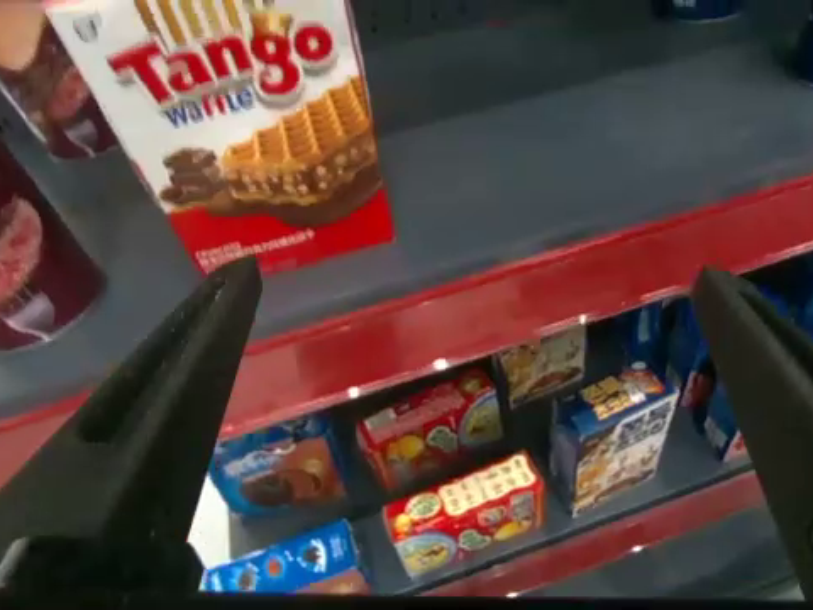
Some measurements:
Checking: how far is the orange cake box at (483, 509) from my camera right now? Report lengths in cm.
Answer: 51.7 centimetres
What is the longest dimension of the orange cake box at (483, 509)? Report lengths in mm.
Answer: 147 millimetres
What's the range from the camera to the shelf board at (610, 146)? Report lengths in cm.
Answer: 31.6 centimetres
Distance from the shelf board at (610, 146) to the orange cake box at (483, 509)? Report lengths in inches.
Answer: 13.7 inches
